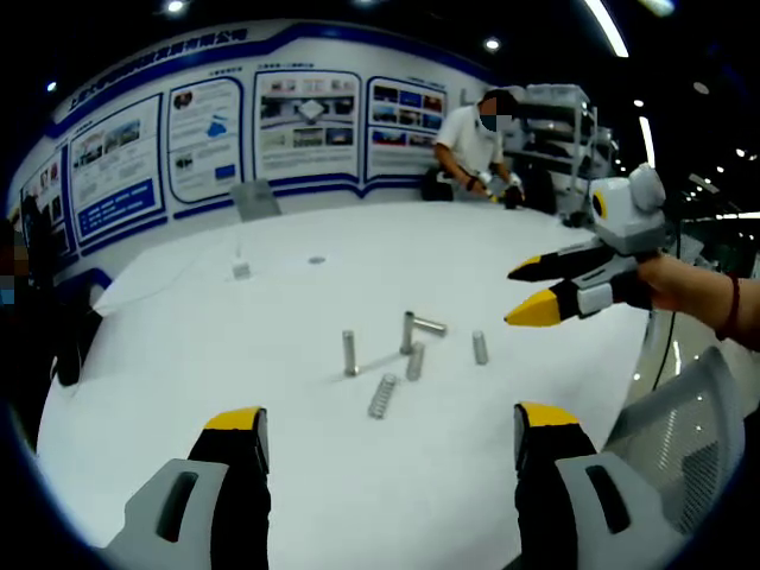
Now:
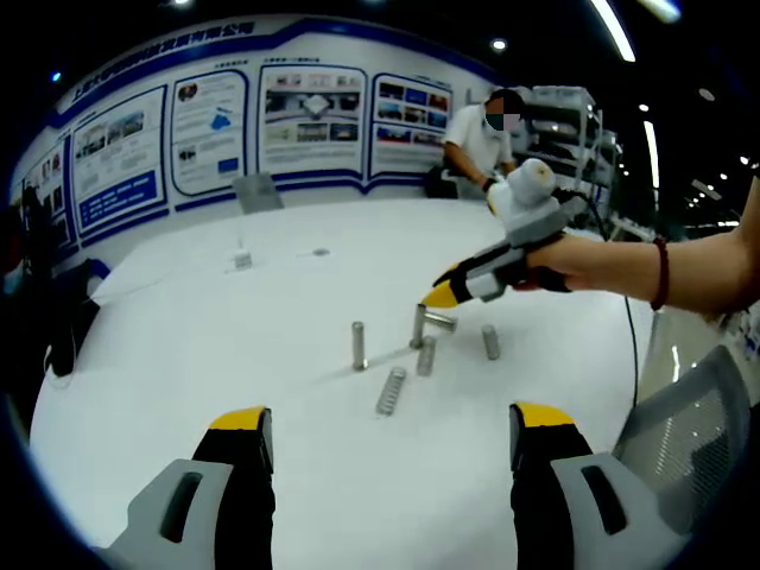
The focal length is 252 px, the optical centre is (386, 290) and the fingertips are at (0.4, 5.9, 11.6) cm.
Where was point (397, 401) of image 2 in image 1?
[387, 405]
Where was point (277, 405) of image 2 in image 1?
[273, 408]
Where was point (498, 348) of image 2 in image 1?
[486, 353]
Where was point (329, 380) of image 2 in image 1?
[323, 385]
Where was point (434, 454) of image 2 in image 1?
[423, 455]
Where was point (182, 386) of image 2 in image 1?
[184, 392]
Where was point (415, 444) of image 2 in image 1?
[405, 446]
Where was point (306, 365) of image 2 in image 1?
[302, 371]
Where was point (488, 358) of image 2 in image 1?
[477, 362]
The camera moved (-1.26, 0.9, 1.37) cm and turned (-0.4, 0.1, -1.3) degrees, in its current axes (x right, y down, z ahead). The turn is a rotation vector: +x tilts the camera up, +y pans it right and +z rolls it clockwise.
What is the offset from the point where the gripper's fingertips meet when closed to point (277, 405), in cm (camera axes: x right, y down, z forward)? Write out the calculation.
Match in image 1: (273, 408)
Lens distortion: too large to triangulate
Depth by eye ~ 21.1 cm
Right of the camera ~ -10.6 cm
Down from the camera ~ 11.2 cm
Offset = (right, down, depth) - fingertips = (-10.6, 11.2, 21.1) - (0.4, 5.9, 11.6) = (-11.0, 5.3, 9.5) cm
Is that point where the fingertips would close? no
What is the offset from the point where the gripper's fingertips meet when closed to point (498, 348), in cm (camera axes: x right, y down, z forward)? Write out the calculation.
Match in image 1: (486, 353)
Lens distortion: too large to triangulate
Depth by eye ~ 28.6 cm
Right of the camera ~ 13.9 cm
Down from the camera ~ 7.2 cm
Offset = (right, down, depth) - fingertips = (13.9, 7.2, 28.6) - (0.4, 5.9, 11.6) = (13.5, 1.3, 17.0) cm
Is that point where the fingertips would close? no
